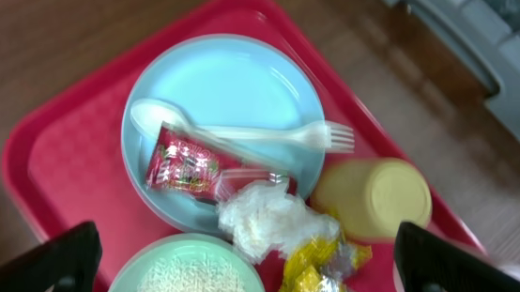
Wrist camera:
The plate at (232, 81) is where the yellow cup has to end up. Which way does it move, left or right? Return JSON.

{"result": "left"}

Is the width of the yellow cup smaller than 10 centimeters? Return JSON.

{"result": true}

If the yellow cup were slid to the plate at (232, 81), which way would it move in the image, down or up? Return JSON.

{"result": "up"}

